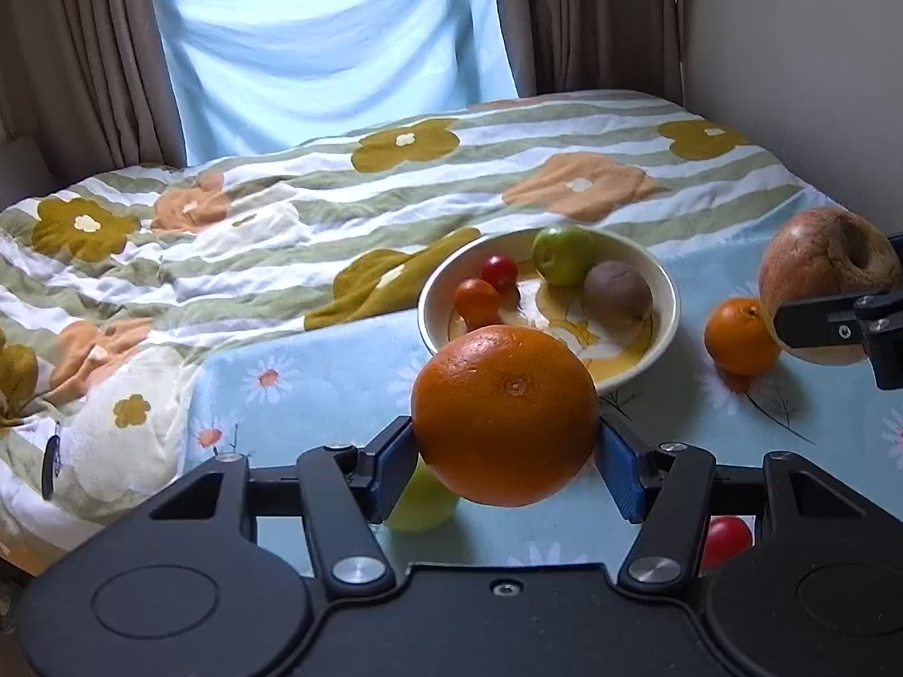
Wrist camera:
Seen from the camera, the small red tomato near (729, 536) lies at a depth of 23 centimetres.
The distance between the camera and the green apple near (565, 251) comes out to 40 centimetres.
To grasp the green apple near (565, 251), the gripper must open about 5 centimetres.
